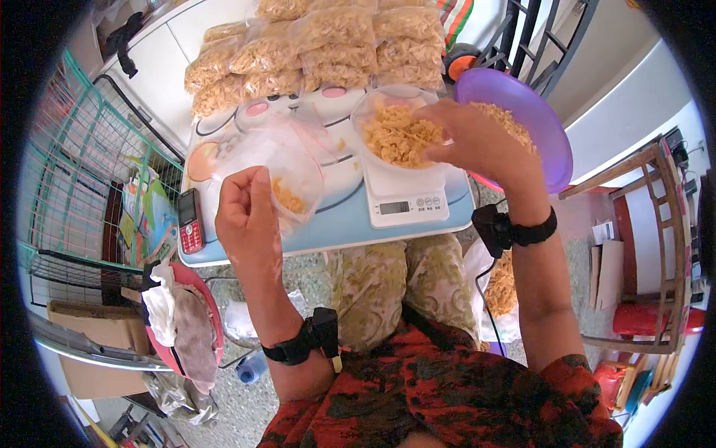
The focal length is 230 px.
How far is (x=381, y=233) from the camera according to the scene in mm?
363

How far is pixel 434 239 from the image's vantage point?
42.5 cm

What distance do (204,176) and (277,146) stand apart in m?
0.170

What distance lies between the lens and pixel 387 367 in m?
0.255

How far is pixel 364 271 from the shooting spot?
35.9 cm

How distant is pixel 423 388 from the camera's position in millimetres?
211

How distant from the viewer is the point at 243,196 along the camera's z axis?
22.0 centimetres

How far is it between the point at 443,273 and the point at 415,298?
0.077 meters

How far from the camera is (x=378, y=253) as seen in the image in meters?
0.364

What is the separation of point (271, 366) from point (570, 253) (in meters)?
1.465

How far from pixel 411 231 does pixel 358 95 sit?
0.301 metres

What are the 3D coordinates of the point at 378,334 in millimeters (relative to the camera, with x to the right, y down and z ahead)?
(18, 183, 352)

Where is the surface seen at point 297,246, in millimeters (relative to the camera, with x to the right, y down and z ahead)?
(-109, 34, 348)

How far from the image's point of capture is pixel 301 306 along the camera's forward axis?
2.715ft

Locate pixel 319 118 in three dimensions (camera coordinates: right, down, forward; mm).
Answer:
(-94, -208, 411)

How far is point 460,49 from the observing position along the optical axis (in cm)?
87.7

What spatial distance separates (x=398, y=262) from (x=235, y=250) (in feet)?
0.855
